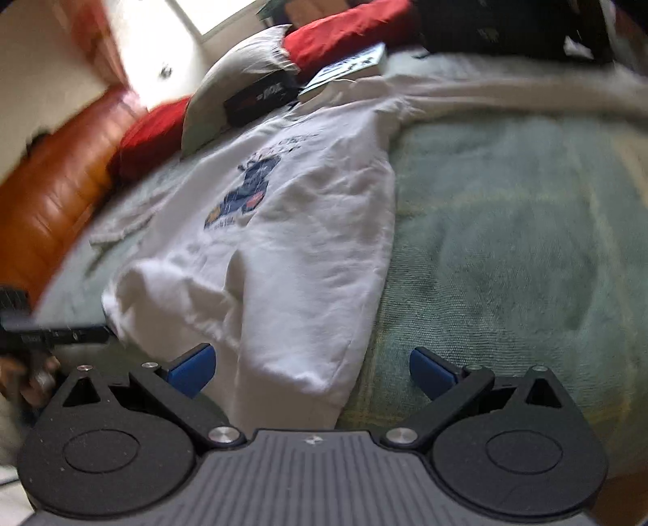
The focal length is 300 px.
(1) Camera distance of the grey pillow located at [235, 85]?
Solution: 68.3 cm
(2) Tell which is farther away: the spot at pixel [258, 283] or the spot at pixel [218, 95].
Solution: The spot at pixel [218, 95]
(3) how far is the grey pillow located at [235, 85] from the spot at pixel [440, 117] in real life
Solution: 65.0 cm
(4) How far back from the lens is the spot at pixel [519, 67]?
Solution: 28.8 cm
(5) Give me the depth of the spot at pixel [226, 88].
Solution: 69.9 cm
